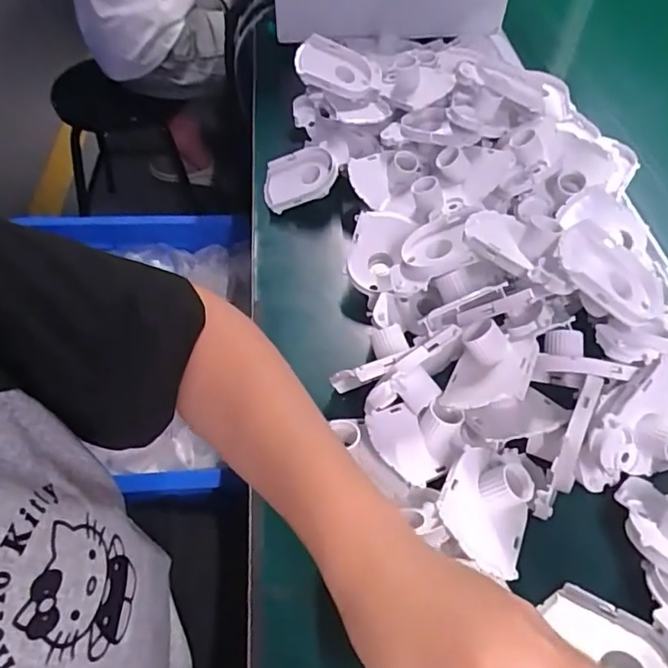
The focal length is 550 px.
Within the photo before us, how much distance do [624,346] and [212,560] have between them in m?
0.409

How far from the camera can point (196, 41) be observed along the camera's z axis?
1082 mm

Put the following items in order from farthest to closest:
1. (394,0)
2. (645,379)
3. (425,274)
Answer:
(394,0)
(425,274)
(645,379)

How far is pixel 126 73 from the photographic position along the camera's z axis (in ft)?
3.420

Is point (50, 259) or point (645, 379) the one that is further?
point (645, 379)

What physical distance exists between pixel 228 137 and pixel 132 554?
1067 millimetres

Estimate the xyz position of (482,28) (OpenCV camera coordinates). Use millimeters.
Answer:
(209, -430, 767)

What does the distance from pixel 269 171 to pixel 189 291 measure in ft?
1.022

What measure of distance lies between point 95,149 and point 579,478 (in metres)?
1.438

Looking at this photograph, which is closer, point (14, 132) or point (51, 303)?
point (51, 303)

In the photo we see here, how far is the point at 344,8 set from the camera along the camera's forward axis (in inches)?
27.74

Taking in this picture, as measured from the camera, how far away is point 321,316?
51.7 centimetres

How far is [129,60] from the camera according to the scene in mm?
1001

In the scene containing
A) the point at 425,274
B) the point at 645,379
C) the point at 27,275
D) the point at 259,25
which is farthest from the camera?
the point at 259,25

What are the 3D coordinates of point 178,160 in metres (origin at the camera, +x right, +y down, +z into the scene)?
(-0.362, -0.405, 1.275)

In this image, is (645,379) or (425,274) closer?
(645,379)

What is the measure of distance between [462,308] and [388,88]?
1.012 feet

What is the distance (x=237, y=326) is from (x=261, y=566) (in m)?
0.161

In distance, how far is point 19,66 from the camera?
1.250m

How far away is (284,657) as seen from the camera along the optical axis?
347mm

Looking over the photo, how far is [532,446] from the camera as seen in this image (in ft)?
1.307

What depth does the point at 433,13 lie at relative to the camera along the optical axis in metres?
0.726

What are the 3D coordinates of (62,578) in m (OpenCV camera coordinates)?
(-0.124, 0.112, 0.250)
